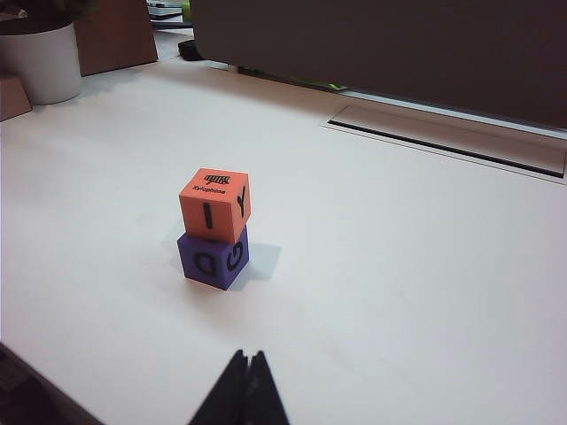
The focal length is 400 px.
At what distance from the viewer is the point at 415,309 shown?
38.6cm

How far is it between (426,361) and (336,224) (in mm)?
195

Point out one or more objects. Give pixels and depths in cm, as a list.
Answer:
- white pot [42,58]: 74.5 cm

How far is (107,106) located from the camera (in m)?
0.790

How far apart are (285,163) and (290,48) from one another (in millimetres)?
340

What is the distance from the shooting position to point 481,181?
0.565 metres

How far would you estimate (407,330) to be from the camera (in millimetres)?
366

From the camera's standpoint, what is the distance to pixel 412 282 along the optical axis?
1.360 feet

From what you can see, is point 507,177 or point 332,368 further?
point 507,177

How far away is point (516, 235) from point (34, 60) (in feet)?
2.740

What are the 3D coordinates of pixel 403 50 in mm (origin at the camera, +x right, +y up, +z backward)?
(202, 282, -711)

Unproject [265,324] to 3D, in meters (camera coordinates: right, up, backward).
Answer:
(-0.022, -0.105, -0.373)

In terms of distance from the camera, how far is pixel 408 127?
2.317 ft

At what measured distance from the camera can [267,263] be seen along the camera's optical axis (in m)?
0.438

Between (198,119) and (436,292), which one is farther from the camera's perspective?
(198,119)

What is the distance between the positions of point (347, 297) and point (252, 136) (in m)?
0.375

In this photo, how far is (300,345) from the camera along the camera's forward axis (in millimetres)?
355

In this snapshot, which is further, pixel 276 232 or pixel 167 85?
pixel 167 85
